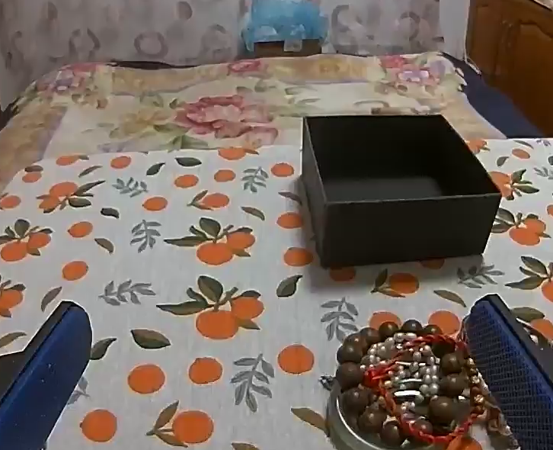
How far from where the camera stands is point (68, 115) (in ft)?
3.797

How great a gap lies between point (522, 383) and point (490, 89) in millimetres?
1507

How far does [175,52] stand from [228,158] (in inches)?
73.57

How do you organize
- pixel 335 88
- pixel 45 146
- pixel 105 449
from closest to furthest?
1. pixel 105 449
2. pixel 45 146
3. pixel 335 88

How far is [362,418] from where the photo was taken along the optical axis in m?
0.221

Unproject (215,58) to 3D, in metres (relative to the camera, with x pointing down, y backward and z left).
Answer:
(-0.797, -2.147, 0.295)

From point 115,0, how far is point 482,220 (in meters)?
2.090

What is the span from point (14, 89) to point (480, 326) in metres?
2.501

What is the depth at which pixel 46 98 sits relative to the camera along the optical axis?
1230mm

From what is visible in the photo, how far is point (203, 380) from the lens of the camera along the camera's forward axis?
25.7 centimetres

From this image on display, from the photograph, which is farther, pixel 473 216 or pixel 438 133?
pixel 438 133

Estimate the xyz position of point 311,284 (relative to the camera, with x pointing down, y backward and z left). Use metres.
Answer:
(0.040, -0.318, -0.023)

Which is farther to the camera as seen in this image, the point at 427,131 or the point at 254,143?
the point at 254,143

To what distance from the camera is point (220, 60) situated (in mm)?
2156

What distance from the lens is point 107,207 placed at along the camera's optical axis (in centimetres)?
38.8

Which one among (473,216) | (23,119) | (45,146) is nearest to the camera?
(473,216)

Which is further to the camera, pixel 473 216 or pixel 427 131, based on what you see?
pixel 427 131

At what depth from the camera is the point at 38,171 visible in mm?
433

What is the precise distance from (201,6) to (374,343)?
2.077m

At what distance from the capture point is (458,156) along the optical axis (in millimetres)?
365

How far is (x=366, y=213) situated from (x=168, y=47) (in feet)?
6.705

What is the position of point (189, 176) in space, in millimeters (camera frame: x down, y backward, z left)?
(-44, -424, 80)

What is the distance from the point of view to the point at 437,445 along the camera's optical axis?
0.689ft
